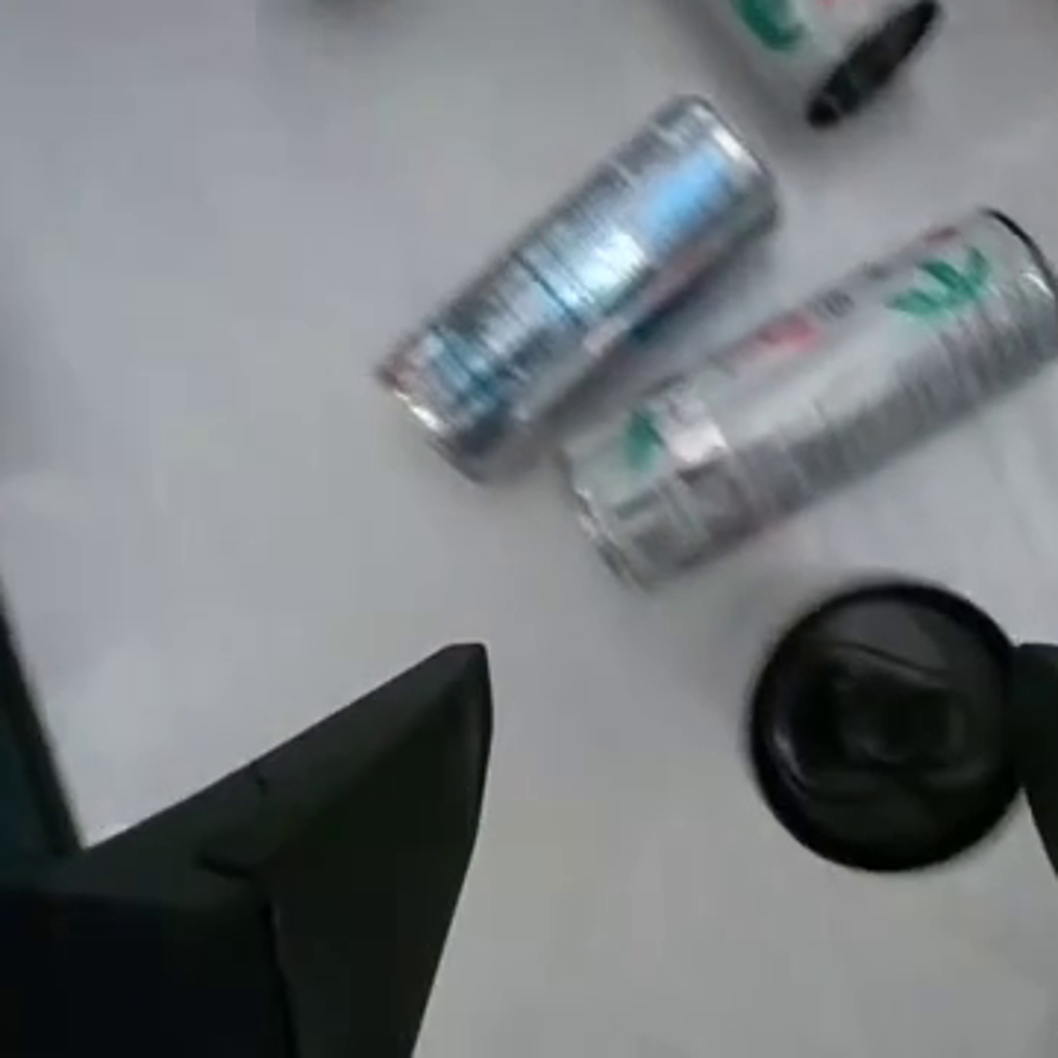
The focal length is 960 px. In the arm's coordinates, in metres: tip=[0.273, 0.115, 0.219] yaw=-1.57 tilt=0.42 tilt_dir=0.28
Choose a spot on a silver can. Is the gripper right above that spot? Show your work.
Silver can: at (877, 362)
Spot straight below the gripper: (775, 645)
Offset right in the picture ~ 0.028 m
Offset up in the picture ~ 0.076 m
Picture right, in the arm's axes = (cos(yaw), sin(yaw)) = (cos(-1.57), sin(-1.57)) = (0.001, -1.000)
Picture up, in the arm's axes = (-sin(yaw), cos(yaw)) = (1.000, 0.001)
Move = offset right * picture right + offset up * picture up = 0.028 * (0.001, -1.000) + 0.076 * (1.000, 0.001) = (0.076, -0.028) m
Target = tip + move = (0.273, 0.115) + (0.076, -0.028) = (0.349, 0.087) m
Length of the move = sqrt(0.076**2 + (-0.028)**2) = 0.081 m
Lined up (within 0.02 m)? 0.081 >= 0.02, so no
